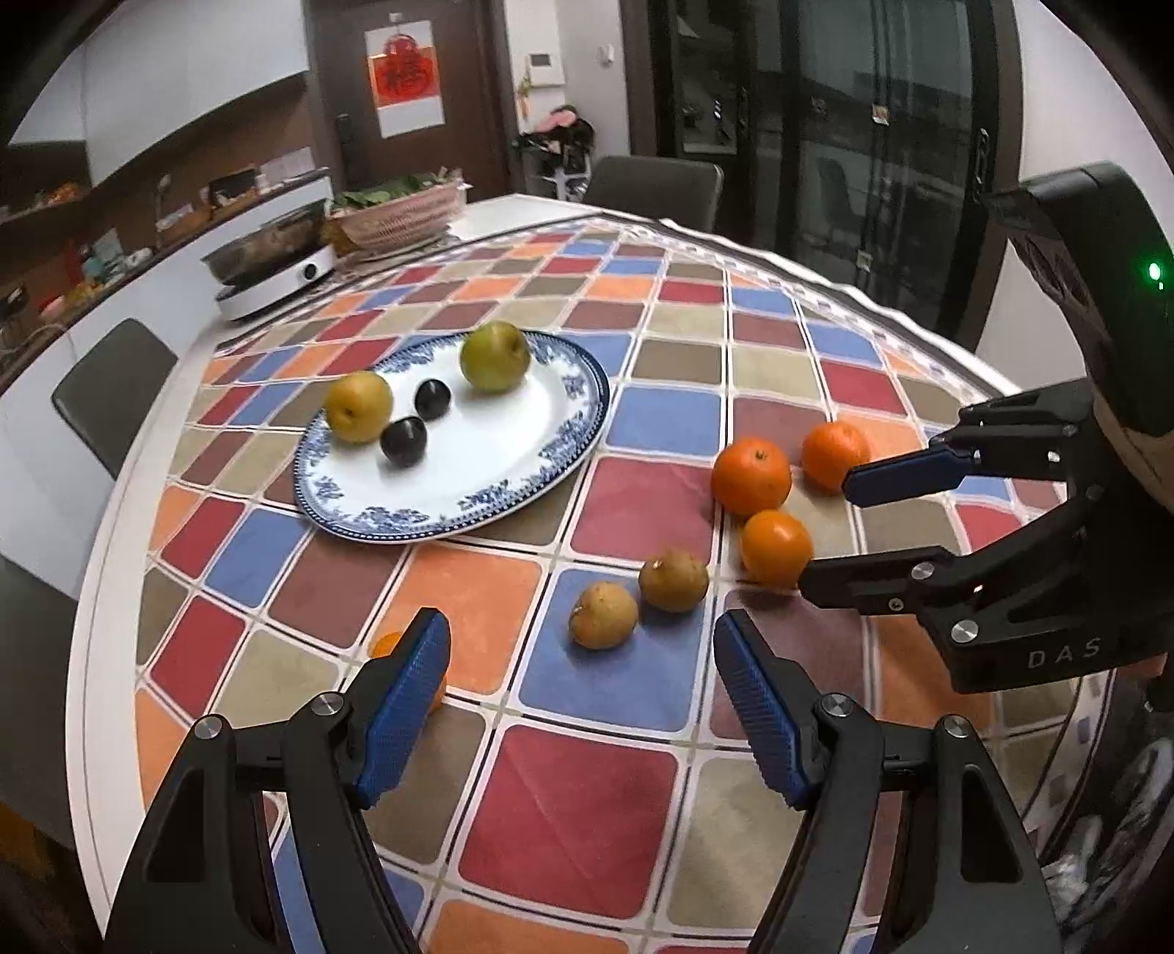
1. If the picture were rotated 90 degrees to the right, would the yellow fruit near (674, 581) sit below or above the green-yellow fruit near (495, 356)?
below
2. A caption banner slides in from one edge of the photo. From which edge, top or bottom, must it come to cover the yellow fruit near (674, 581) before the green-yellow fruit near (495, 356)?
bottom
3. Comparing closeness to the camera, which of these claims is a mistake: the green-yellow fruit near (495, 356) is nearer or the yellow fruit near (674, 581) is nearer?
the green-yellow fruit is nearer
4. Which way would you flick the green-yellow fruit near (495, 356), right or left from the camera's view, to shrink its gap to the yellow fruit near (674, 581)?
right
